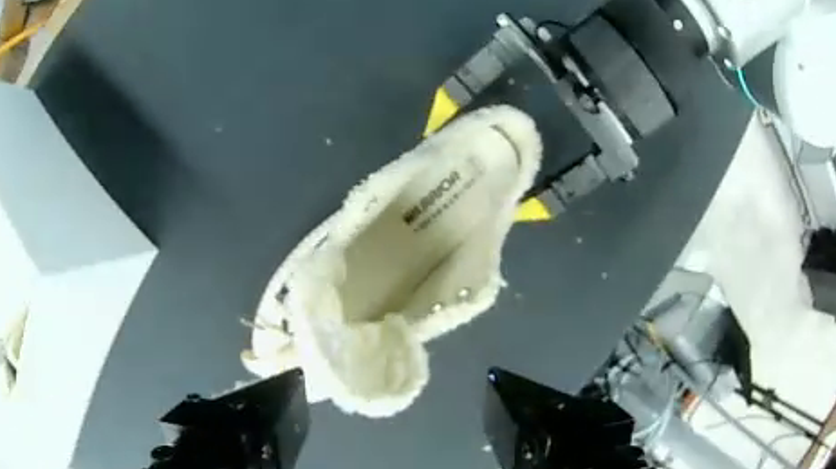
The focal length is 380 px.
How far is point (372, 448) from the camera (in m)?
0.309
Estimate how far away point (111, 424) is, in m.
0.290
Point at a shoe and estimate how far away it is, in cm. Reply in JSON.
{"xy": [414, 248], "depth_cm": 28.0}
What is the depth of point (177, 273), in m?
0.284
